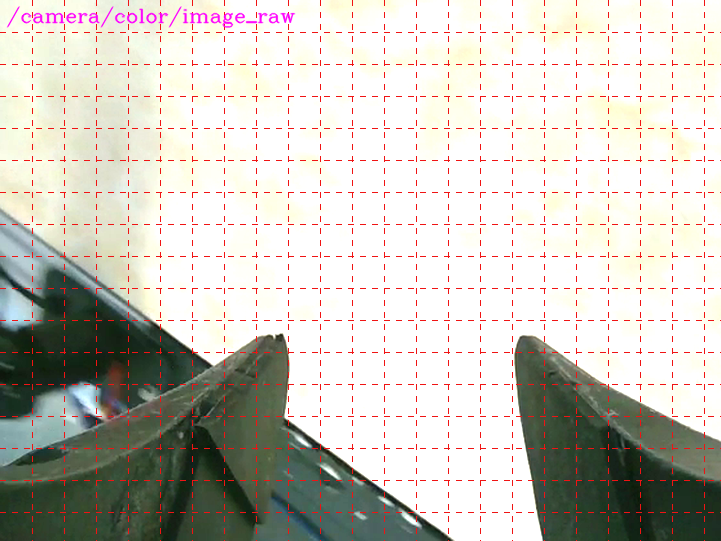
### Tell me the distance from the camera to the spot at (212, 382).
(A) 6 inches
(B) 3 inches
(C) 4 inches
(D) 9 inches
(C)

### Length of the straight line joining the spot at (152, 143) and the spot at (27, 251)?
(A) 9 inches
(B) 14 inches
(A)

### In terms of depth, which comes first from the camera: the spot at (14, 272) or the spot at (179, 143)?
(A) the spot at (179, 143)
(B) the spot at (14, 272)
(A)

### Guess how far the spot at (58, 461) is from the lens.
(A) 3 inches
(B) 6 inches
(A)

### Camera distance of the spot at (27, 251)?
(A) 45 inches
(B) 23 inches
(B)

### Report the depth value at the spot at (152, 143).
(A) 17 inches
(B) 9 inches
(A)

